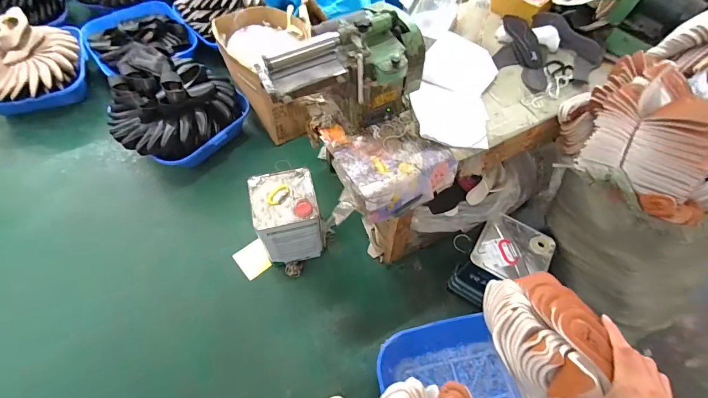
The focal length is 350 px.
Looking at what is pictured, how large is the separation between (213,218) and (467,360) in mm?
1344

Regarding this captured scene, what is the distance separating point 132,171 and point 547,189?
1.931 metres

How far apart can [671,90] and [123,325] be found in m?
2.103

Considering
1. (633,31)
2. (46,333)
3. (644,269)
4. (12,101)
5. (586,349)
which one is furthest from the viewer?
(12,101)

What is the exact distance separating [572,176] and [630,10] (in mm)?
584

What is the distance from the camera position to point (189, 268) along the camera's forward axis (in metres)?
1.705

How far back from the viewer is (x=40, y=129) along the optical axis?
1.714m

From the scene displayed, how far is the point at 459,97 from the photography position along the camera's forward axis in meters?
1.071

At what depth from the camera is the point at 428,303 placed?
1.440m

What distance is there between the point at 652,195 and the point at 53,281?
2231 mm

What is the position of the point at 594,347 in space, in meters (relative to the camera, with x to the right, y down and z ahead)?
(0.297, 0.184, 0.427)

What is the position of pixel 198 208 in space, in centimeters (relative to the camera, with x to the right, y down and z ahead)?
(-79.5, 5.0, 177.3)

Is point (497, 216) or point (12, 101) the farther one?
point (12, 101)

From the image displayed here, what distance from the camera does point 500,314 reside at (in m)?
0.511

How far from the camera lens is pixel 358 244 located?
150.4cm

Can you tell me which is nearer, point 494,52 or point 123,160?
point 494,52

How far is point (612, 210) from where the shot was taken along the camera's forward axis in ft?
3.046

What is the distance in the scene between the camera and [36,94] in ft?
5.405

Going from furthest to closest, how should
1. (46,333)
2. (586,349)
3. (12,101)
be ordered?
(12,101) → (46,333) → (586,349)

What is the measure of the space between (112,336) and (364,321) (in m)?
1.128

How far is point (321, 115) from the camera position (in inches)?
38.95

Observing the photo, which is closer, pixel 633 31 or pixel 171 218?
pixel 633 31

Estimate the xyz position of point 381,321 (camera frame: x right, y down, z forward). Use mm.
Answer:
(112, 494, 1387)
